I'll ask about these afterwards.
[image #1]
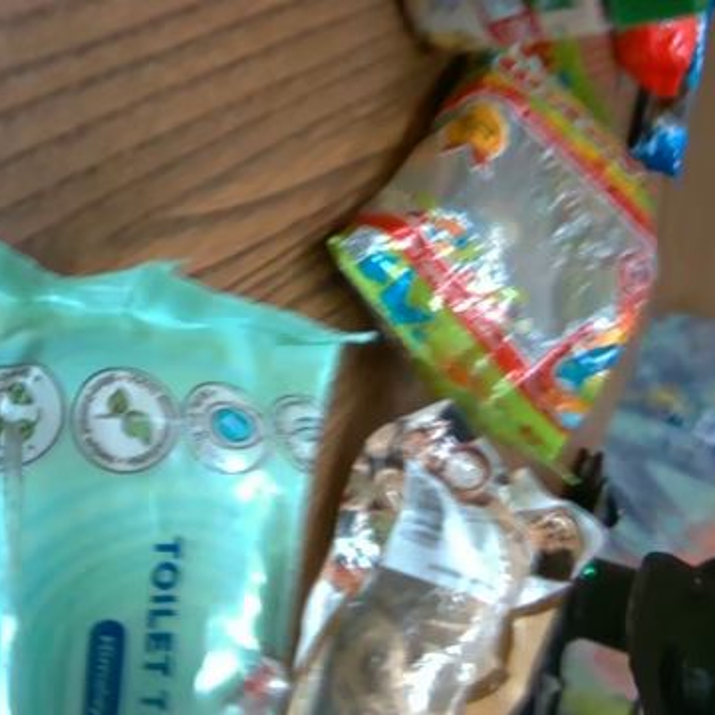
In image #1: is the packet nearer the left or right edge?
right
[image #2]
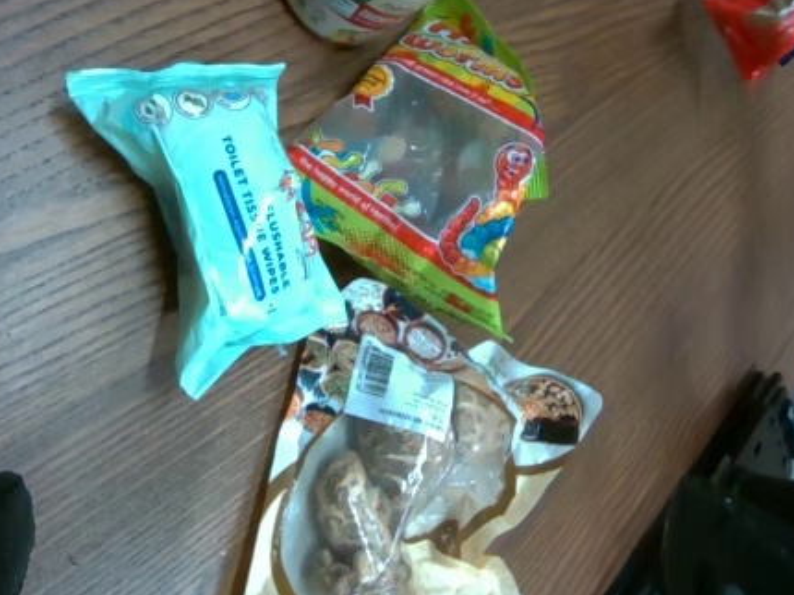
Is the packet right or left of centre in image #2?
left
